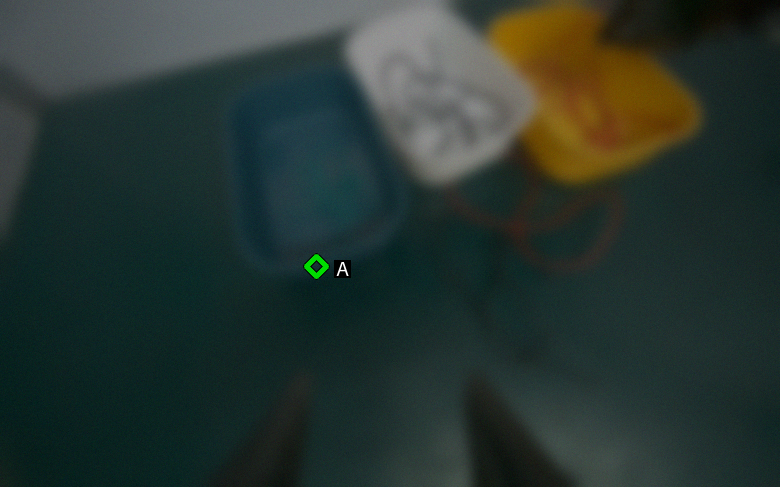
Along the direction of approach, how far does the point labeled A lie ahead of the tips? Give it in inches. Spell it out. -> Six inches.
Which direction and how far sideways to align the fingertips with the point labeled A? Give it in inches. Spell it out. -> Two inches left.
